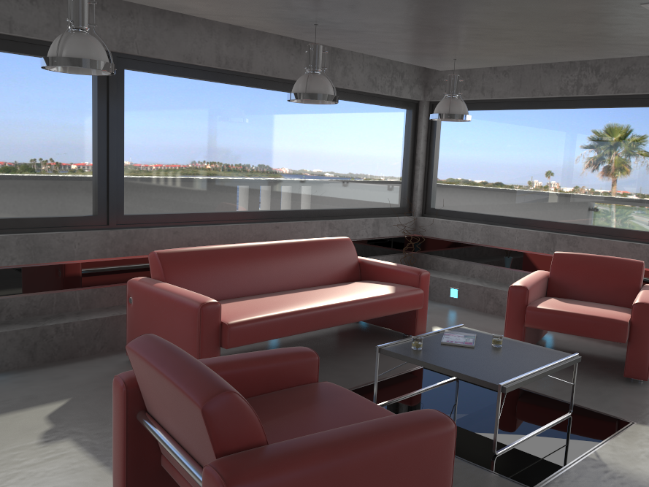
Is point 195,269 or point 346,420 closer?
point 346,420

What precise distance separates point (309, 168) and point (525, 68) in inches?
106

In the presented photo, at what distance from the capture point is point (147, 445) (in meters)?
2.88

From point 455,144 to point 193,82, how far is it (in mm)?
3613

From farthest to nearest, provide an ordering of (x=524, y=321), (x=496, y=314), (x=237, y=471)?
(x=496, y=314)
(x=524, y=321)
(x=237, y=471)

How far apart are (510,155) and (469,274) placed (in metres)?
1.51

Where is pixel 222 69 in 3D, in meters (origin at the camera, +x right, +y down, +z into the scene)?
(-0.98, -1.66, 6.23)

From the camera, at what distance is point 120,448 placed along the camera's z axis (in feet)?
9.34

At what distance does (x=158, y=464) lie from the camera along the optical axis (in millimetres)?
2925

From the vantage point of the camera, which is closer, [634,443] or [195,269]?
[634,443]

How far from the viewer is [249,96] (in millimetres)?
6581

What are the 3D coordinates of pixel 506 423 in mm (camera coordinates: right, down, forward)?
(1196, 1186, 4236)

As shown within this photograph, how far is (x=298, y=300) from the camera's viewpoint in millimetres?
5218

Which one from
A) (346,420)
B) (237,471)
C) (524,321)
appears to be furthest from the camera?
(524,321)

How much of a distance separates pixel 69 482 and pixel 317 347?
2.82 m

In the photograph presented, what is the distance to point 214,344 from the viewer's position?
445 centimetres

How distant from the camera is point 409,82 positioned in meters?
8.09

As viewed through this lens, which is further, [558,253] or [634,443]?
[558,253]

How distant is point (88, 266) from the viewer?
545 cm

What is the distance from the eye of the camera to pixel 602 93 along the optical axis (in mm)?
6727

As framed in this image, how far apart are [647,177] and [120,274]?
5274 millimetres

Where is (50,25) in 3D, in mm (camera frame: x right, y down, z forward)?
(-2105, -1673, 4999)

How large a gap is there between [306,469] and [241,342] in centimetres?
243
